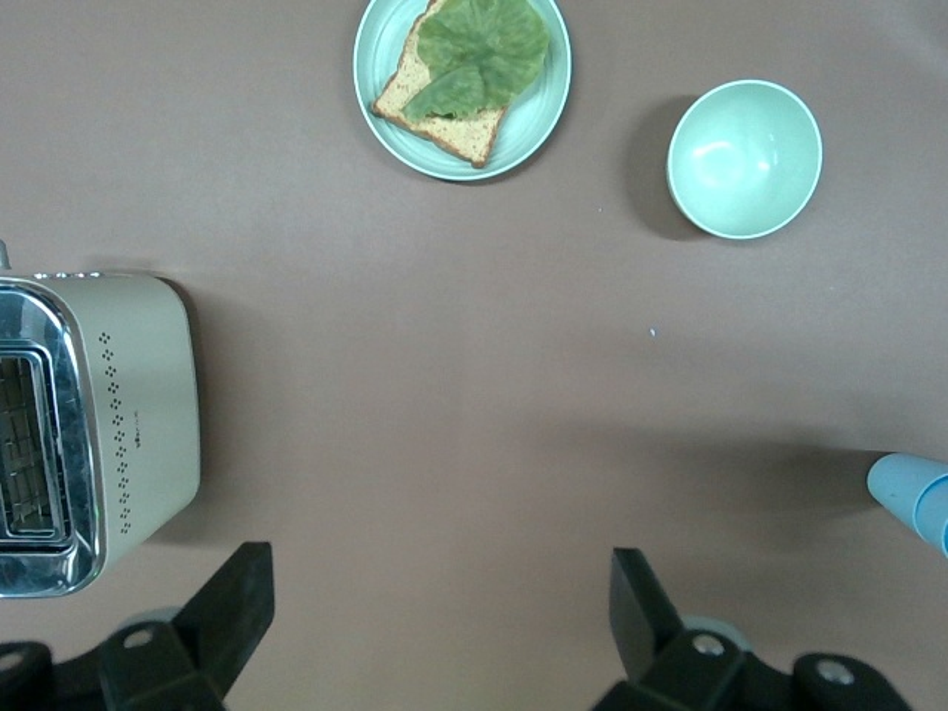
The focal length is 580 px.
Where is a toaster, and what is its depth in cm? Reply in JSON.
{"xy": [99, 451], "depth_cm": 43.6}
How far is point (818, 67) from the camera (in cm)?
53.5
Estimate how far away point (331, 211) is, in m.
0.565
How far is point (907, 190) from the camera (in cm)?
55.2
